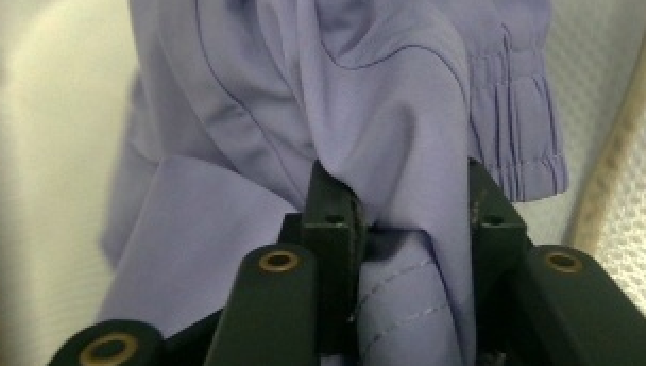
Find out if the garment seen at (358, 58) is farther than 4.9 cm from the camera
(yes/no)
Yes.
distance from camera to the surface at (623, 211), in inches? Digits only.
5.3
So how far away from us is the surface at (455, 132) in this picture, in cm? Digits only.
8.1
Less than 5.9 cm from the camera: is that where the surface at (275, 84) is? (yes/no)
No.
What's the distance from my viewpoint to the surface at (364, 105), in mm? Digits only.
90
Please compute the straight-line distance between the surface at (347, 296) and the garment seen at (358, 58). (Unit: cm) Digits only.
4.8
